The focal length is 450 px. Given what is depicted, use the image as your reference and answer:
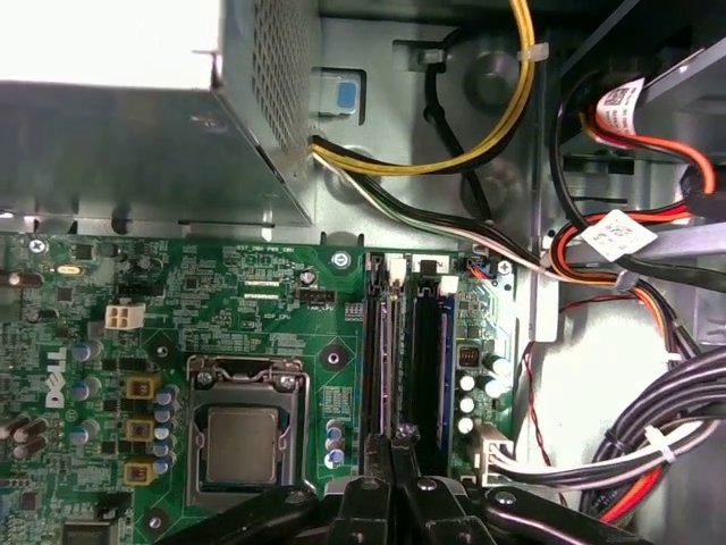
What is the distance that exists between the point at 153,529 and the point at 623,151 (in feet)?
0.875

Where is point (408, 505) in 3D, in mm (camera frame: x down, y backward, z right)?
(49, -96, 10)

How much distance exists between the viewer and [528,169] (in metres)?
0.211

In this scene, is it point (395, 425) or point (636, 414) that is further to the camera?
point (395, 425)

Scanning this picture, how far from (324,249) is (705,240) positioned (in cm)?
13.5

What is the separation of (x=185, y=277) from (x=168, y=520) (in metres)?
0.107

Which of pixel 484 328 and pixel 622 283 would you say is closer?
pixel 622 283

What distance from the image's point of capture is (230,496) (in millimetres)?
192

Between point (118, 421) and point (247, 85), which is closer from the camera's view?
point (247, 85)

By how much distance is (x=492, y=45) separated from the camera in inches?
8.33

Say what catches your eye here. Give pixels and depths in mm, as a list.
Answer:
- metal processor socket (243, 438): 192 mm
- grey power-supply box (124, 136): 79 mm
- green motherboard (262, 295): 198 mm

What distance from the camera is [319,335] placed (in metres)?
0.199

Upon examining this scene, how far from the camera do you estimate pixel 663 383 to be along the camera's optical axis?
15.3cm

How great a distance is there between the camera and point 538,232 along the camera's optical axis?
209 millimetres

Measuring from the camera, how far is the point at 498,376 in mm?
195

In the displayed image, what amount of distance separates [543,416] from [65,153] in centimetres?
21.3

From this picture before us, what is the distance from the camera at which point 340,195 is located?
0.687ft

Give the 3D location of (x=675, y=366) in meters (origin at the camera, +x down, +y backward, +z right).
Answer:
(0.030, -0.155, 0.109)
